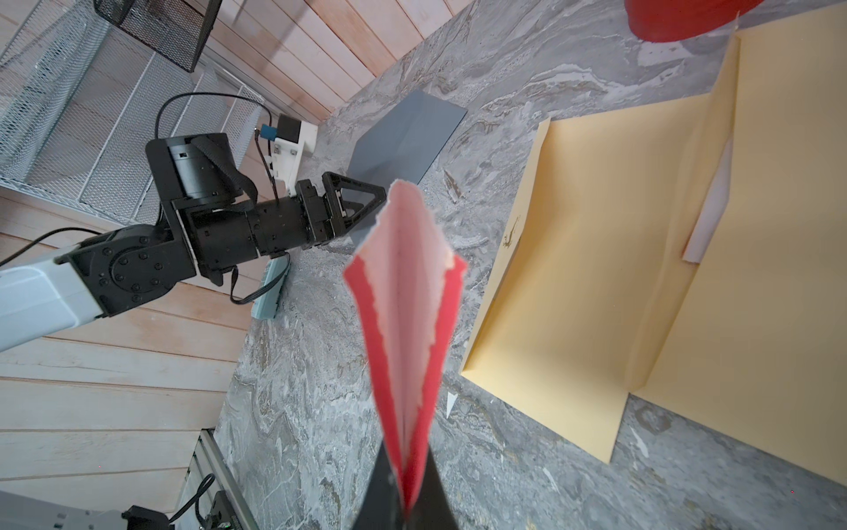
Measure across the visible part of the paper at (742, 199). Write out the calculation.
Physical span ~ 22.4 cm
Opposite edges: (742, 32), (742, 441)
Apparent span = 441 - 32 = 409 px
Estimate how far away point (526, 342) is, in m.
0.221
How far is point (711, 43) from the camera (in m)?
0.198
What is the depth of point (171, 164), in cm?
26.3
